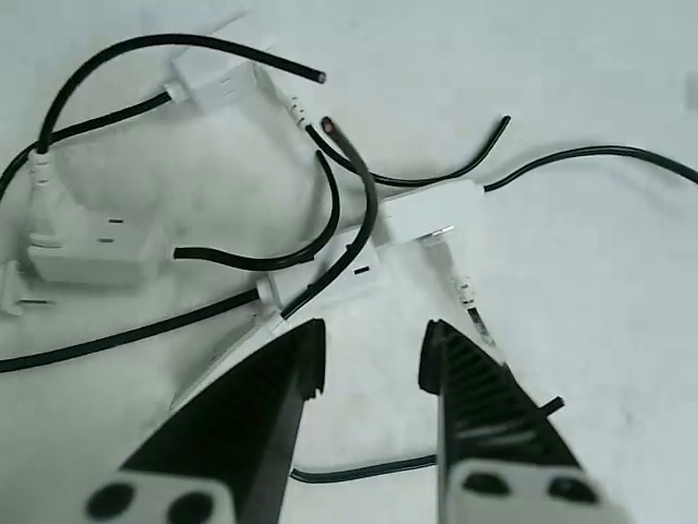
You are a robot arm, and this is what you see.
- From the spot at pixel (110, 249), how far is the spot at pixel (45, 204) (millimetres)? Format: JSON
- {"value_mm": 34}
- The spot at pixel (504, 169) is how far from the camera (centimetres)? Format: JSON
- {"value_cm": 25}
